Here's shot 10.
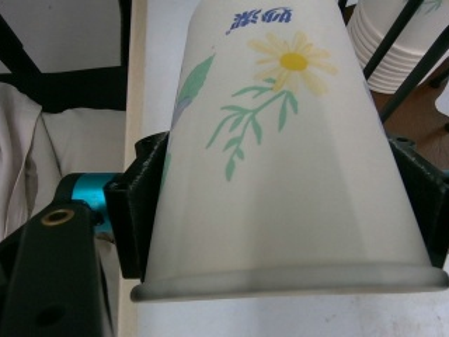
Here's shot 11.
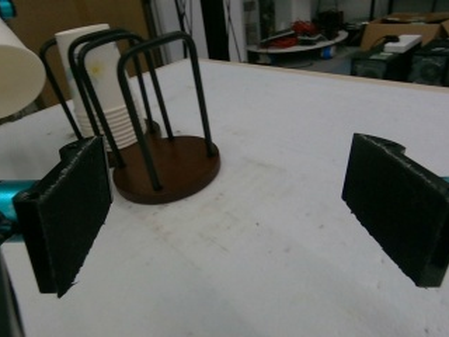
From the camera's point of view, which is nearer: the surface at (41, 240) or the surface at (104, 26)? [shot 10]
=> surface at (41, 240)
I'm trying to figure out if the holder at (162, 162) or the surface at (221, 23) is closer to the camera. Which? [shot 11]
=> holder at (162, 162)
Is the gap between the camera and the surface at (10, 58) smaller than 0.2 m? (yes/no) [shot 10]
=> No.
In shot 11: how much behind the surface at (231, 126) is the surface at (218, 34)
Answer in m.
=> 1.082
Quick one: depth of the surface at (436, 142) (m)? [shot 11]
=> 0.288
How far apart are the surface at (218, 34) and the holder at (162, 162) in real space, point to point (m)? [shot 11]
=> 1.321
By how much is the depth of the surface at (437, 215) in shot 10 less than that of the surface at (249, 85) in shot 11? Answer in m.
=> 0.417
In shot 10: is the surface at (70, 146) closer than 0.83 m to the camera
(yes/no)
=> Yes.
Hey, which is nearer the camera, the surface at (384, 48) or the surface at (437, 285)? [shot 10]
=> surface at (437, 285)
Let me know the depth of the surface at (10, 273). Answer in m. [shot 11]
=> 0.214
